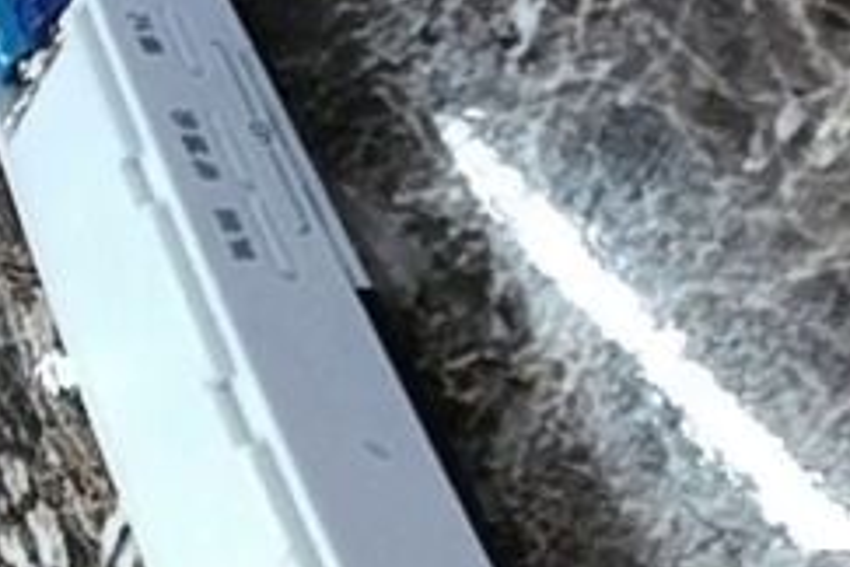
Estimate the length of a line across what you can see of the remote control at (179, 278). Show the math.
Actual size: about 3.3 cm
Edges: (61, 334), (331, 209)
Size in the image = sqrt((331 - 61)^2 + (334 - 209)^2) = 298 px
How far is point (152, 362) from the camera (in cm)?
11.8
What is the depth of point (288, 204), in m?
0.12
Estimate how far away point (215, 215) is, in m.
0.12
